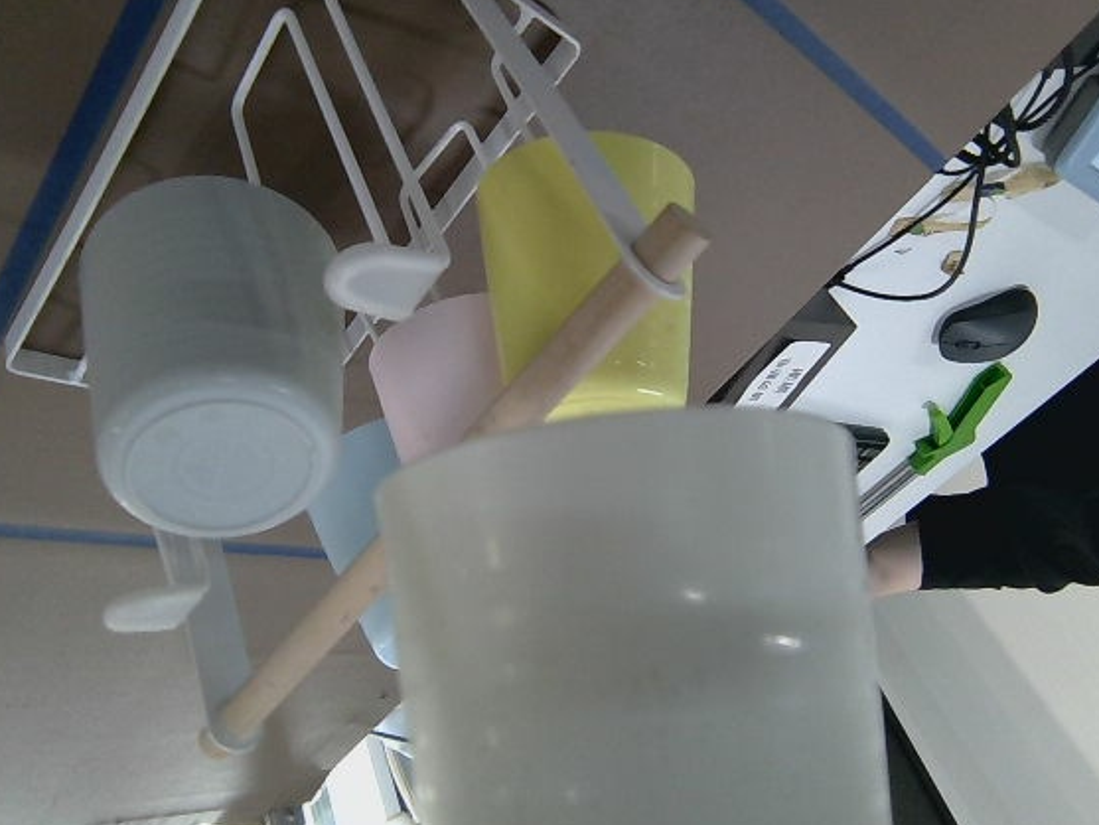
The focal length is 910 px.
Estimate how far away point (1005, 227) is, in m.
0.79
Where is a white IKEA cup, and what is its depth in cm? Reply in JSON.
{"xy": [212, 326], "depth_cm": 22.0}
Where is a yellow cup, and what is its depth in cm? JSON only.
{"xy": [549, 247], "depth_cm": 27.5}
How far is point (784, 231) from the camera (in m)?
0.51
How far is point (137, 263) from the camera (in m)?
0.23
